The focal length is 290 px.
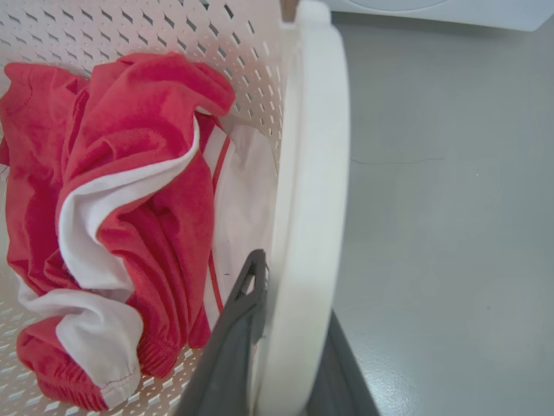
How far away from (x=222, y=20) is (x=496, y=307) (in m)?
0.235

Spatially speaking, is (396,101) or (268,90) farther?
(396,101)

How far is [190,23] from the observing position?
0.125m

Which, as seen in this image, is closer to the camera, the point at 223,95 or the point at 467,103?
the point at 223,95

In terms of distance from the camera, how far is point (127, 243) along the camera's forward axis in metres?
0.129

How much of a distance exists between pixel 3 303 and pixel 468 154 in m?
0.350

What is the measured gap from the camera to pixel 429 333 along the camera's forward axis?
0.194 meters

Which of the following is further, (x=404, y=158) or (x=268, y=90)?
(x=404, y=158)

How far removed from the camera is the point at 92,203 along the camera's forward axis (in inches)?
4.77

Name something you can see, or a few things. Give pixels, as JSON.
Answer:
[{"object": "appliance", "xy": [451, 8]}]

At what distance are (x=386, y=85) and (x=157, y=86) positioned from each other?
0.502 ft

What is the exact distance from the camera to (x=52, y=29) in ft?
0.470

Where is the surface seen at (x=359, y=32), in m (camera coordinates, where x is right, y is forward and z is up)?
(0.059, 0.200, 0.124)

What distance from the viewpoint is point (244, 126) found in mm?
173

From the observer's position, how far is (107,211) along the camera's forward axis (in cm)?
12.3

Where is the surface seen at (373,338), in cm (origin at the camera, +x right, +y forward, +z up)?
(6.7, 19.8, -9.1)

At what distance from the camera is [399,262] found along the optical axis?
0.197 m

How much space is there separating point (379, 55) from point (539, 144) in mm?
124
